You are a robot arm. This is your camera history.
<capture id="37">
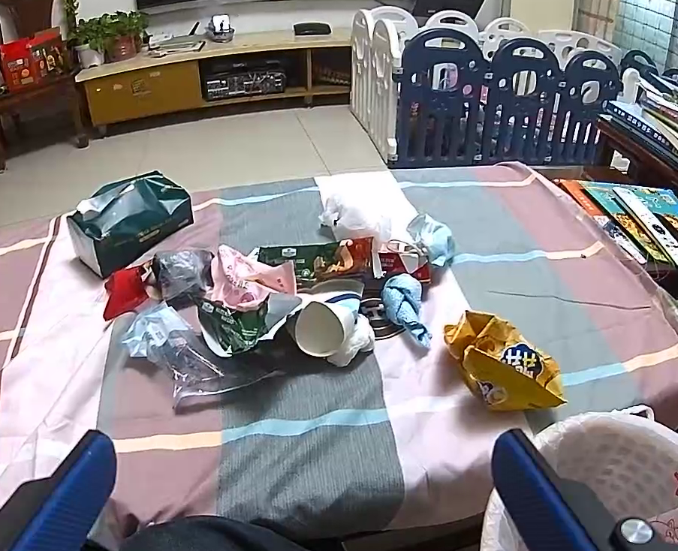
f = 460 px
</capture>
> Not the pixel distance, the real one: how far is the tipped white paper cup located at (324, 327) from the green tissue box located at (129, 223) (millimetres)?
306 millimeters
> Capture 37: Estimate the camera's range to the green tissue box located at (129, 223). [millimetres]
545 millimeters
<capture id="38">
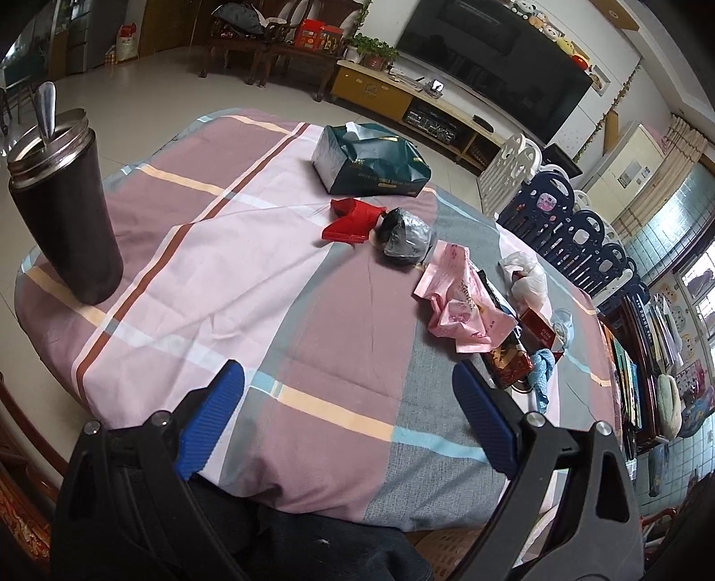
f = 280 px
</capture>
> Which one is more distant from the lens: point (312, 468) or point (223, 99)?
Point (223, 99)
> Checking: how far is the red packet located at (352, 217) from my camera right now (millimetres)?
280 millimeters
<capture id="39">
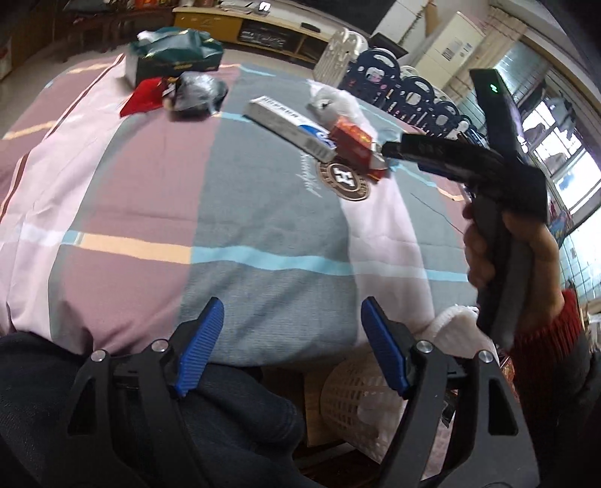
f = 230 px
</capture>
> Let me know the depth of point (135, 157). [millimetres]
190 millimeters
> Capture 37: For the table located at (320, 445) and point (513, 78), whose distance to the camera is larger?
Point (513, 78)
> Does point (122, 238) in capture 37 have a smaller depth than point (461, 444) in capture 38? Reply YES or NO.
NO
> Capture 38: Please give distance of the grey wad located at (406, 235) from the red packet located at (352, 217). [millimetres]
65 millimeters
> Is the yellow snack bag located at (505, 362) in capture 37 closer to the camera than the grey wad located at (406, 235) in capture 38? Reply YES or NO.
NO
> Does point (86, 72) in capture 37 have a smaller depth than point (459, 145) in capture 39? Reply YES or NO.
NO
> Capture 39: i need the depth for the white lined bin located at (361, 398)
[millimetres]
244 millimeters
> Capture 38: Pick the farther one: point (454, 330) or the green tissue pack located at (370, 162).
The green tissue pack located at (370, 162)
